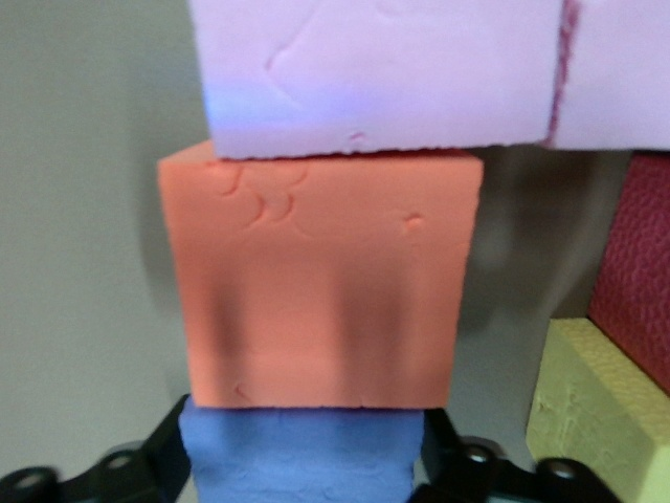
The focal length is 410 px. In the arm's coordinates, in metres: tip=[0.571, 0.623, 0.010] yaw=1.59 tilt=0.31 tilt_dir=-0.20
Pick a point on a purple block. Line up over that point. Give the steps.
Purple block: pixel (304, 461)
Going straight down, the gripper lands at: (313, 384)
Error right in the image ~ 0.004 m
Error up in the image ~ 0.024 m (as if seen from straight overhead; perspective puts the point's pixel below the landing spot)
Image right, in the arm's axes = (cos(yaw), sin(yaw)) = (cos(1.59), sin(1.59)) = (-0.019, 1.000)
Image up, in the arm's axes = (-sin(yaw), cos(yaw)) = (-1.000, -0.019)
Move = error right * image right + error up * image up = 0.004 * (-0.019, 1.000) + 0.024 * (-1.000, -0.019) = (-0.024, 0.004) m
Goal = tip + move = (0.571, 0.623) + (-0.024, 0.004) = (0.547, 0.627) m
Distance to move = sqrt((-0.024)**2 + 0.004**2) = 0.024 m
Already lined up (within 0.02 m)? 0.024 >= 0.02, so no
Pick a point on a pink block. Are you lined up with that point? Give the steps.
Pink block: pixel (377, 74)
Going straight down, the gripper lands at: (313, 384)
Error right in the image ~ 0.021 m
Error up in the image ~ 0.121 m
Image right, in the arm's axes = (cos(yaw), sin(yaw)) = (cos(1.59), sin(1.59)) = (-0.019, 1.000)
Image up, in the arm's axes = (-sin(yaw), cos(yaw)) = (-1.000, -0.019)
Move = error right * image right + error up * image up = 0.021 * (-0.019, 1.000) + 0.121 * (-1.000, -0.019) = (-0.121, 0.019) m
Goal = tip + move = (0.571, 0.623) + (-0.121, 0.019) = (0.450, 0.642) m
Distance to move = sqrt((-0.121)**2 + 0.019**2) = 0.122 m
Lined up (within 0.02 m)? 0.122 >= 0.02, so no
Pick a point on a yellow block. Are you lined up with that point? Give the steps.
Yellow block: pixel (597, 414)
Going straight down, the gripper lands at: (313, 384)
Error right in the image ~ 0.092 m
Error up in the image ~ 0.024 m (as if seen from straight overhead; perspective puts the point's pixel below the landing spot)
Image right, in the arm's axes = (cos(yaw), sin(yaw)) = (cos(1.59), sin(1.59)) = (-0.019, 1.000)
Image up, in the arm's axes = (-sin(yaw), cos(yaw)) = (-1.000, -0.019)
Move = error right * image right + error up * image up = 0.092 * (-0.019, 1.000) + 0.024 * (-1.000, -0.019) = (-0.026, 0.092) m
Goal = tip + move = (0.571, 0.623) + (-0.026, 0.092) = (0.545, 0.715) m
Distance to move = sqrt((-0.026)**2 + 0.092**2) = 0.096 m
Lined up (within 0.02 m)? 0.096 >= 0.02, so no
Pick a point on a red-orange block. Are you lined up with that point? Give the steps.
Red-orange block: pixel (319, 279)
Going straight down, the gripper lands at: (313, 384)
Error right in the image ~ 0.011 m
Error up in the image ~ 0.082 m
Image right, in the arm's axes = (cos(yaw), sin(yaw)) = (cos(1.59), sin(1.59)) = (-0.019, 1.000)
Image up, in the arm's axes = (-sin(yaw), cos(yaw)) = (-1.000, -0.019)
Move = error right * image right + error up * image up = 0.011 * (-0.019, 1.000) + 0.082 * (-1.000, -0.019) = (-0.082, 0.009) m
Goal = tip + move = (0.571, 0.623) + (-0.082, 0.009) = (0.489, 0.632) m
Distance to move = sqrt((-0.082)**2 + 0.009**2) = 0.082 m
Lined up (within 0.02 m)? 0.082 >= 0.02, so no
